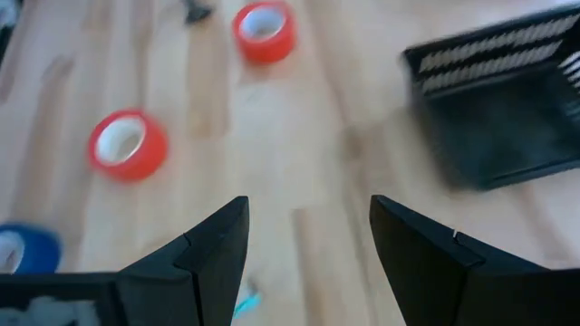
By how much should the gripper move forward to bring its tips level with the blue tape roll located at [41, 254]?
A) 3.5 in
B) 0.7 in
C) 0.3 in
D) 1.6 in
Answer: A) 3.5 in
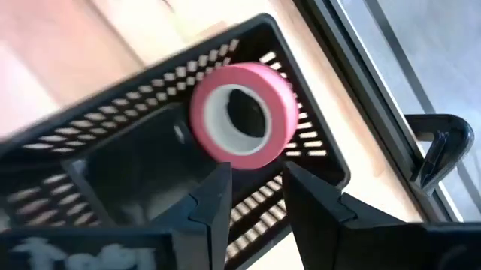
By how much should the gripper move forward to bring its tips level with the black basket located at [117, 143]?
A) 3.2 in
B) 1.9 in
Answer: B) 1.9 in
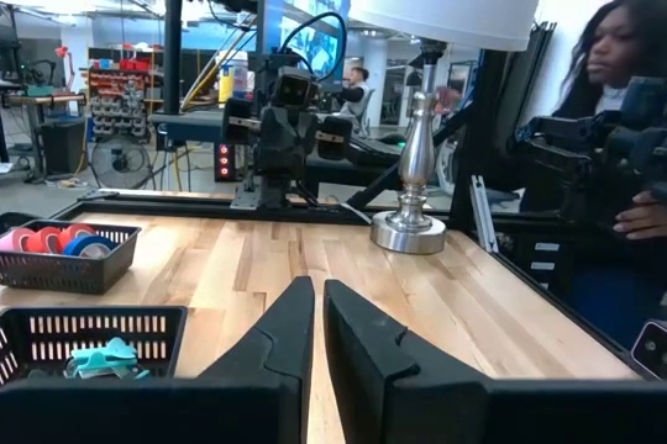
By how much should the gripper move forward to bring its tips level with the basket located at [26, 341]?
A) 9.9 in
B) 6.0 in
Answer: B) 6.0 in
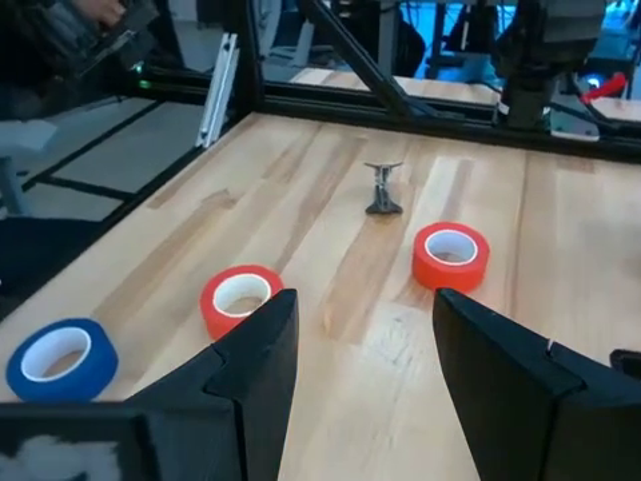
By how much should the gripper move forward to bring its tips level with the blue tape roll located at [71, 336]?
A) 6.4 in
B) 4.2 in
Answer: A) 6.4 in
